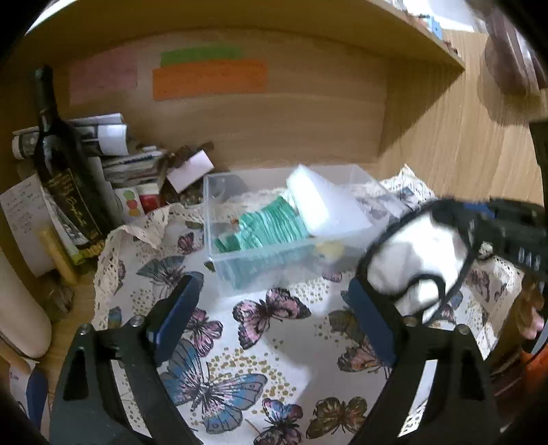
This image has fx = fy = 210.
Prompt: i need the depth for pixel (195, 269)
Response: The camera is 24.2 centimetres from pixel (195, 269).

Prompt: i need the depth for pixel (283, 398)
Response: The camera is 12.8 centimetres from pixel (283, 398).

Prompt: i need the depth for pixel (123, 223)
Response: The camera is 25.3 centimetres from pixel (123, 223).

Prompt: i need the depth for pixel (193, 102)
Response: The camera is 30.4 centimetres from pixel (193, 102).

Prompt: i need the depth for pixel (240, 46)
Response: The camera is 27.0 centimetres from pixel (240, 46).

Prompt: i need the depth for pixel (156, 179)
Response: The camera is 25.9 centimetres from pixel (156, 179).

